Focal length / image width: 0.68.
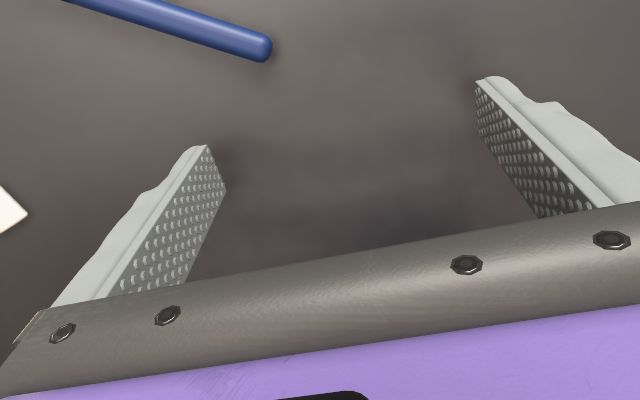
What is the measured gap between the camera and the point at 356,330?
62mm

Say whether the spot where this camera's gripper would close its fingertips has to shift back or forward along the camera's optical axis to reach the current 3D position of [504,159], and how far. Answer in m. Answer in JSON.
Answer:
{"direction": "back", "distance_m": 0.037}

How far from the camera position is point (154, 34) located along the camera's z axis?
18.6 centimetres

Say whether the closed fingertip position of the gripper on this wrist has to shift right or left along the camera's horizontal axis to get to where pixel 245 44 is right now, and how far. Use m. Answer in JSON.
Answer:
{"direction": "left", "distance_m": 0.039}

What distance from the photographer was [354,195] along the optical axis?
0.714ft

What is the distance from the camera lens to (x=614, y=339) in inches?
1.96

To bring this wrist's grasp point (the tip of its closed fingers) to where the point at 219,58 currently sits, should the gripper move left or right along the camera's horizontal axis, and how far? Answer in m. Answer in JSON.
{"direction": "left", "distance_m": 0.052}

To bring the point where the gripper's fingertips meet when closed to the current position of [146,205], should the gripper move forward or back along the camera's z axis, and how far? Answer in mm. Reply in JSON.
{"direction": "back", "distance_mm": 38}

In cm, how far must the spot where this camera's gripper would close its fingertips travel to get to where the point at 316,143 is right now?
2.5

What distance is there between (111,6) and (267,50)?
2.47 inches

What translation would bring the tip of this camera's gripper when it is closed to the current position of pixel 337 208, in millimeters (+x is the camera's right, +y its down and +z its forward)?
(0, 29, 37)

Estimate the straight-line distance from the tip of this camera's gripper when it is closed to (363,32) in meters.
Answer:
0.047

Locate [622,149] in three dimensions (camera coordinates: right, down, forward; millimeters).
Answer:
(142, -24, 206)

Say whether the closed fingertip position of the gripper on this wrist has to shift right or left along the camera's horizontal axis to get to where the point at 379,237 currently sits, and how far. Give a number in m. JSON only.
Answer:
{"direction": "right", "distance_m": 0.022}

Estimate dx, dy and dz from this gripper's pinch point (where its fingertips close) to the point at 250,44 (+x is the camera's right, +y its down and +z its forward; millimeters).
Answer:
(-37, -38, -5)

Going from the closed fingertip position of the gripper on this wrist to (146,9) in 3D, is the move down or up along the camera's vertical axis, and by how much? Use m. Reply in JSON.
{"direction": "up", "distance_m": 0.050}

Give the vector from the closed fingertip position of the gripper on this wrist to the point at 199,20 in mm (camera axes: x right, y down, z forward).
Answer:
(-57, -47, -8)

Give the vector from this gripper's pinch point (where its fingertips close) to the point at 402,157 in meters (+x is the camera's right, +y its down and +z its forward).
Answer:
(0.031, 0.005, 0.025)
